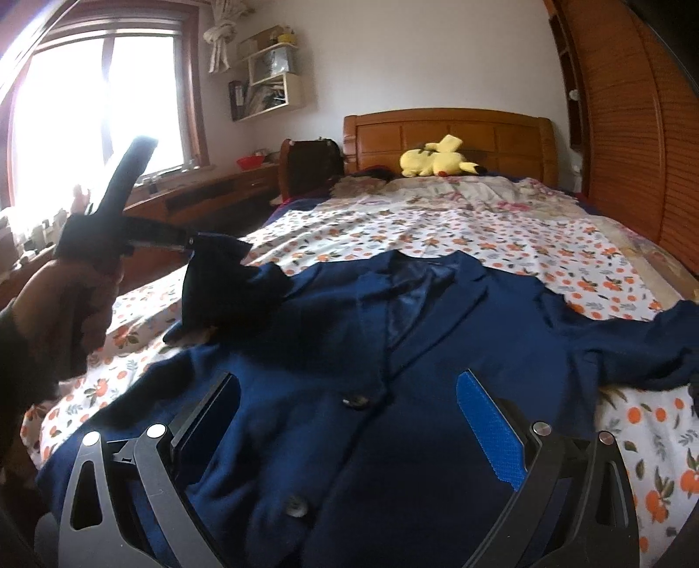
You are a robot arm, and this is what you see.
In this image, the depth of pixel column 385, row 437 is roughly 18.1 cm.
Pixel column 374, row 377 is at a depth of 25.9 cm.
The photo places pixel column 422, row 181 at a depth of 135.9 cm.
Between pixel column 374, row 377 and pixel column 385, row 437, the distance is 8.2 cm.
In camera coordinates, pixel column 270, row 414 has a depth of 20.9 cm.
